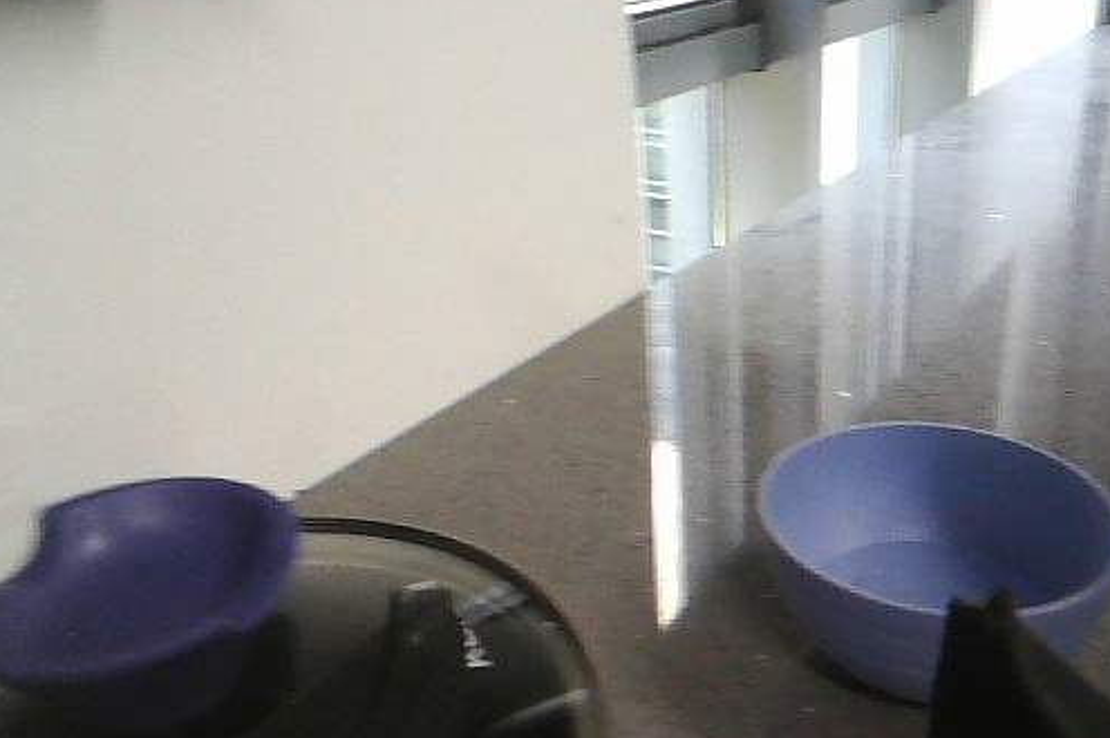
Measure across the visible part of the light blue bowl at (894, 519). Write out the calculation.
Actual size ≈ 14.9 cm
Edge pixels: (784, 595), (1109, 493)
Apparent size = √((1109 - 784)² + (595 - 493)²) = 341 px
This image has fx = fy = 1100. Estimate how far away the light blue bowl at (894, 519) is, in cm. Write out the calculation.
Distance = focal length × actual size / apparent size = 1100 × 14.9 / 341 = 48.1 cm
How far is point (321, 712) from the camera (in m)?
0.085
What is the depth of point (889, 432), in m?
0.525
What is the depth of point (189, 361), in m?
0.509
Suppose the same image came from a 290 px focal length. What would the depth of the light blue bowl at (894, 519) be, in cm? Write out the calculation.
Distance = focal length × actual size / apparent size = 290 × 14.9 / 341 = 12.7 cm
